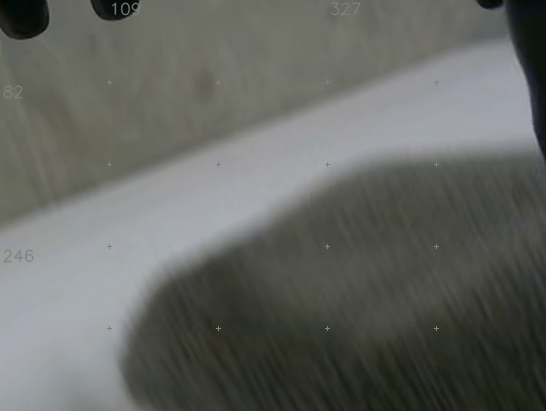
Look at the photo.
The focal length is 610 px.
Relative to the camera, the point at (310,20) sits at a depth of 76.3 cm.
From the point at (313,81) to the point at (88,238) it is 36.5 cm.
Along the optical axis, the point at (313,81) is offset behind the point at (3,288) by 28.5 cm.
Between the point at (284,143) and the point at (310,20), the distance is 16.5 cm.
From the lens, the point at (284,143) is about 72.0 cm away.
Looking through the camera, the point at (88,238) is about 55.9 cm away.
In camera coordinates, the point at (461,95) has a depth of 71.2 cm.
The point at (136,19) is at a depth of 64.6 cm.
